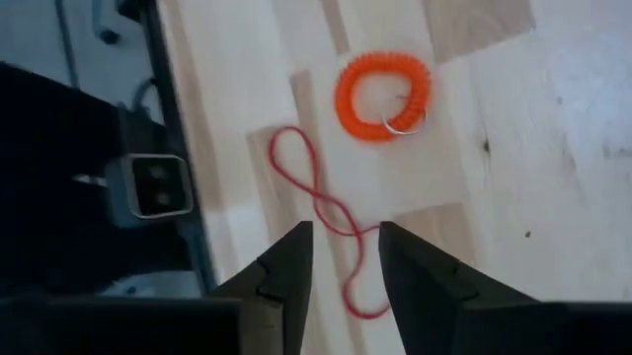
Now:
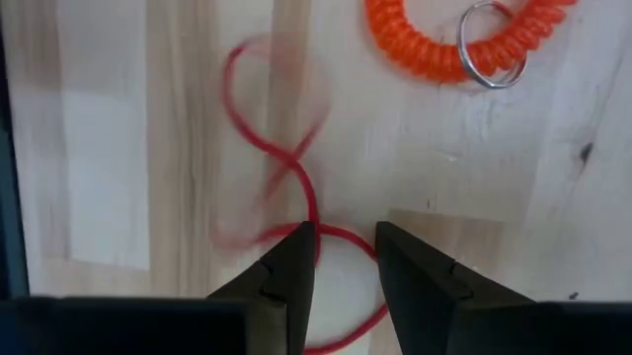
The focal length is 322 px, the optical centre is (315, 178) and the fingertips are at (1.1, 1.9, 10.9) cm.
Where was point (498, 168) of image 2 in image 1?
[437, 172]
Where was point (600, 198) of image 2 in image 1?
[510, 168]
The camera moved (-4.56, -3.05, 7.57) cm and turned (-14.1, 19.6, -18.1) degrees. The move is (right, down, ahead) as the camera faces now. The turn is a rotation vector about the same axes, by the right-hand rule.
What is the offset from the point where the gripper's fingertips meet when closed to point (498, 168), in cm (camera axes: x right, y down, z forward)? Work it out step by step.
Same point in image 1: (437, 172)
Lens distortion: small
With the camera's turn undone = (437, 172) rotated by (14.1, -19.6, 18.1) degrees = (332, 115)
Parallax in x = 332 − 498 = -166 px
Pixels from centre = 332 − 315 = 17 px
Depth = (focal length × move right − pixels from centre × move ahead) / parallax = (322 × (-4.56) − 17 × 7.57) / (-166) = (-1468.32 − 128.69) / (-166) = -1597.01 / (-166) = 9.6 cm
Right of the camera = (x − centre x) × depth / focal length = (498 − 315) × 9.6 / 322 = 5.5 cm
Down from the camera = (y − centre y) × depth / focal length = (168 − 178) × 9.6 / 322 = -0.3 cm
Offset = (right, down, depth) − fingertips = (5.5, -0.3, 9.6) − (1.1, 1.9, 10.9) = (4.4, -2.2, -1.3) cm
If I closed now, would that point be between the fingertips? no
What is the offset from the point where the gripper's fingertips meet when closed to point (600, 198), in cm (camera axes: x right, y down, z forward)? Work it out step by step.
Same point in image 1: (510, 168)
Lens distortion: small
With the camera's turn undone = (510, 168) rotated by (14.1, -19.6, 18.1) degrees = (390, 133)
Parallax in x = 390 − 600 = -210 px
Pixels from centre = 390 − 315 = 75 px
Depth = (focal length × move right − pixels from centre × move ahead) / parallax = (322 × (-4.56) − 75 × 7.57) / (-210) = (-1468.32 − 567.75) / (-210) = -2036.07 / (-210) = 9.7 cm
Right of the camera = (x − centre x) × depth / focal length = (600 − 315) × 9.7 / 322 = 8.6 cm
Down from the camera = (y − centre y) × depth / focal length = (198 − 178) × 9.7 / 322 = 0.6 cm
Offset = (right, down, depth) − fingertips = (8.6, 0.6, 9.7) − (1.1, 1.9, 10.9) = (7.5, -1.3, -1.2) cm
If I closed now, would that point be between the fingertips? no
